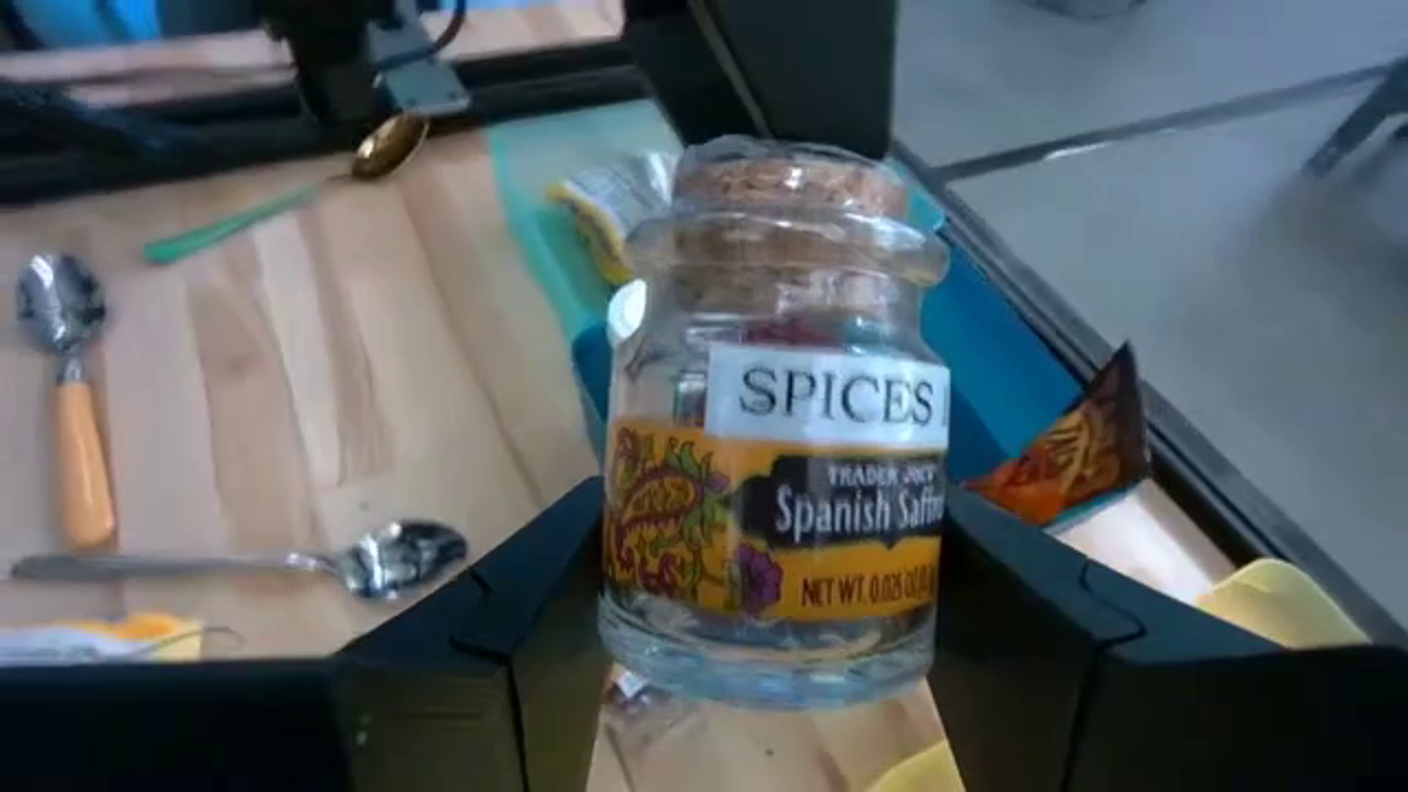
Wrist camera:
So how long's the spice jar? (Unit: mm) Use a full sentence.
At its longest, the spice jar measures roughly 60 mm.

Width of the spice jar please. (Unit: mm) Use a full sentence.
The spice jar has a width of 39 mm.

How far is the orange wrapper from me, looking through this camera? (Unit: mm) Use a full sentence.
The z-distance from the camera to the orange wrapper is 329 mm.

